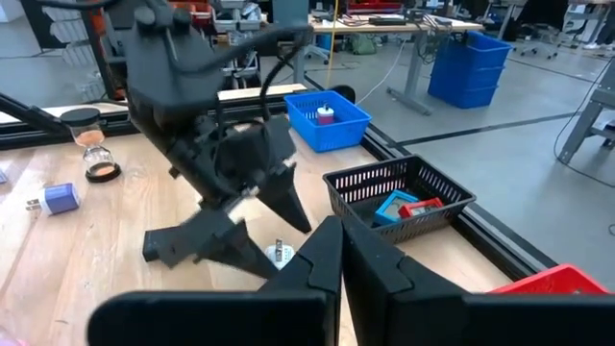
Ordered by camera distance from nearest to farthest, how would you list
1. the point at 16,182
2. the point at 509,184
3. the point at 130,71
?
the point at 130,71, the point at 16,182, the point at 509,184

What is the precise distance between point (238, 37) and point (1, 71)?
118.17 inches

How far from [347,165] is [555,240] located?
5.199ft

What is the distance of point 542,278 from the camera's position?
10.35 inches

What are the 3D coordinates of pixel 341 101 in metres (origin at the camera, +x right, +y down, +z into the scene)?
(0.064, -0.145, 0.610)

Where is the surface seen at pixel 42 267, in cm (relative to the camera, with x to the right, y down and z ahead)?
(-28.1, 9.7, 32.5)

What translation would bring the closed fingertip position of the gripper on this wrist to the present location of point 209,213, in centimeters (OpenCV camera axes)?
(-8.7, 1.1, 13.1)

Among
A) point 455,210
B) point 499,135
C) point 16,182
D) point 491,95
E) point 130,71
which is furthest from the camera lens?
point 491,95

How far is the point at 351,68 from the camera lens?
3914 millimetres

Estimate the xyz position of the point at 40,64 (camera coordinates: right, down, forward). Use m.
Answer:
(-3.064, -1.266, 3.518)

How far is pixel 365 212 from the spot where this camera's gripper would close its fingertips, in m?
0.313

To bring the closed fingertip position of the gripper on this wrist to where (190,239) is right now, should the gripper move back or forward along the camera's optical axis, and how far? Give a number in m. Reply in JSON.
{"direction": "forward", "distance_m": 0.111}

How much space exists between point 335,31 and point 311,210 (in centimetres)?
197.8

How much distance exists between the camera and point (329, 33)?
6.900 feet

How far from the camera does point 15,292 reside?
299 mm

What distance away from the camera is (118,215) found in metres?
0.395

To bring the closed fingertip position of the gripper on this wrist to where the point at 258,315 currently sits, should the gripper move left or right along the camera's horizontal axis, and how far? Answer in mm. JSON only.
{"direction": "left", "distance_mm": 16}

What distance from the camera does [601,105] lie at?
1.952 m

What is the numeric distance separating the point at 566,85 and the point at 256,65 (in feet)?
12.128

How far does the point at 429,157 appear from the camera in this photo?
7.146ft

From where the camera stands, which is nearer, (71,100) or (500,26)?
(71,100)

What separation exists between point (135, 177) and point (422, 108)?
9.007 ft

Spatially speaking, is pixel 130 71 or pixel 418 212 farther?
pixel 418 212

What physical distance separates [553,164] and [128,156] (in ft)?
8.432

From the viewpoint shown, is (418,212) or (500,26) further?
(500,26)

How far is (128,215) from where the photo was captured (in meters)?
0.395

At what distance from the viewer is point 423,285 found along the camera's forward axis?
6.0cm
